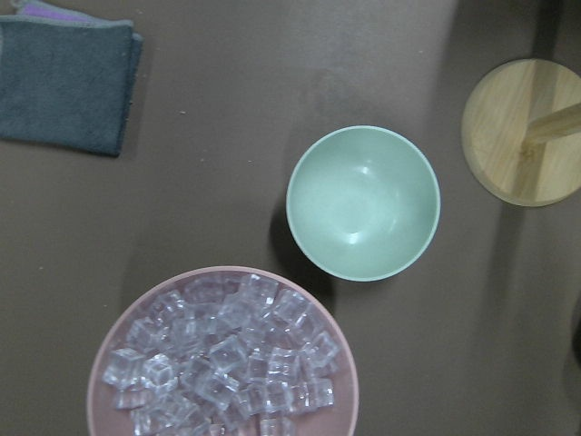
I need the width of the pale green bowl. A rough figure will do. Spell it out.
Five inches.
